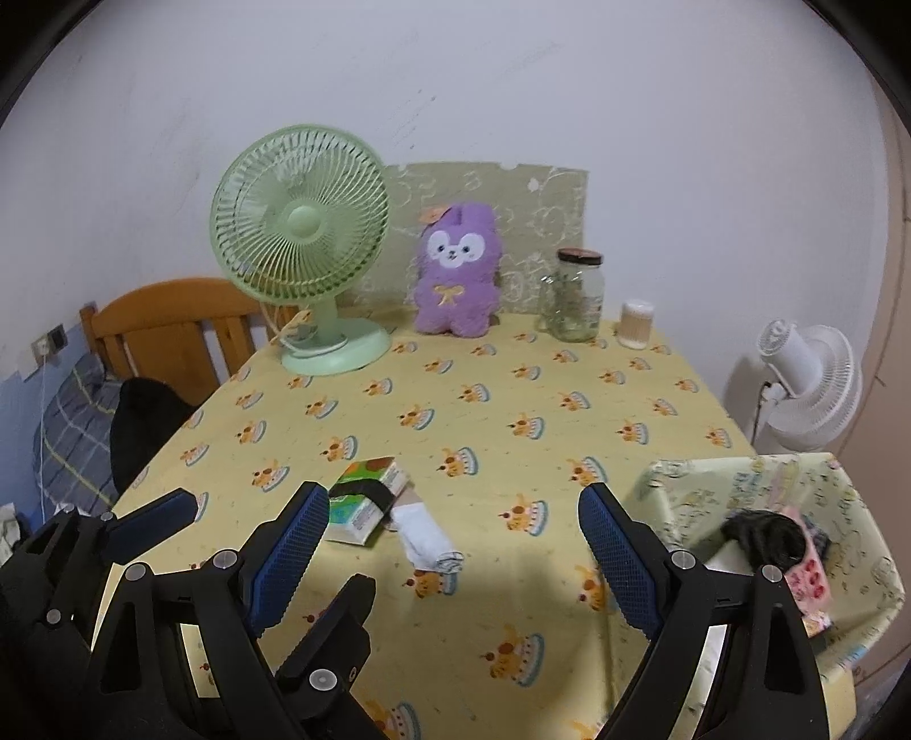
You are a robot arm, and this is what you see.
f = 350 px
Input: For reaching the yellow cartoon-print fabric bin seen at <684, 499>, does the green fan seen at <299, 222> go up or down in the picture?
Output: down
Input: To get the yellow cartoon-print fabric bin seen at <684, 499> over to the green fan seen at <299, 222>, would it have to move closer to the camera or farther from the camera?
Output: farther
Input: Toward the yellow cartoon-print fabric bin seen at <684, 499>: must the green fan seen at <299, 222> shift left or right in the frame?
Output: right
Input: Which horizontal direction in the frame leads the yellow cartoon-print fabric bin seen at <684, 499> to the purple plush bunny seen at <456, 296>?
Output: left
